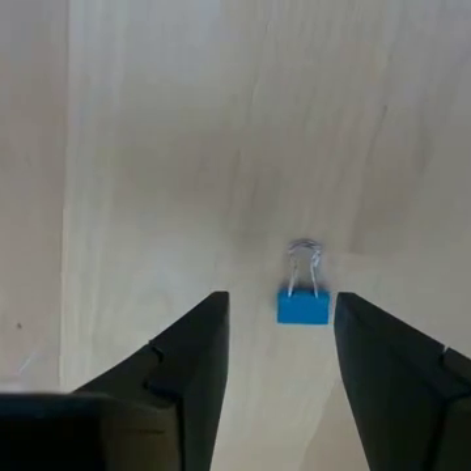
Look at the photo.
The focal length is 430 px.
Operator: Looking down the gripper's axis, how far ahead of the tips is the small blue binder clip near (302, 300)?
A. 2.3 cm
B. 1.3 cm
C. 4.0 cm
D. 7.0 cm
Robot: A
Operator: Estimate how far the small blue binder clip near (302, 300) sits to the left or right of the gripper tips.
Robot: 0.8 cm right
